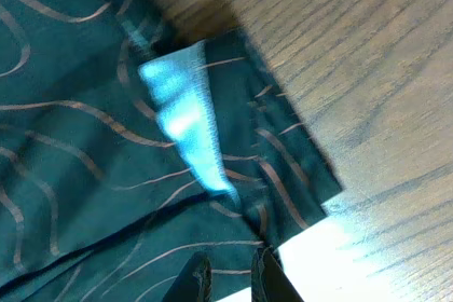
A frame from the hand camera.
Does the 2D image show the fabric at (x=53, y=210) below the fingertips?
no
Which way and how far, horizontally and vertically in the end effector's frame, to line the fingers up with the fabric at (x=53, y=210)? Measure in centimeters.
8.8 cm to the left, then 2.9 cm down
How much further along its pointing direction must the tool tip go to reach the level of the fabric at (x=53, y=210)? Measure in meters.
approximately 0.073 m
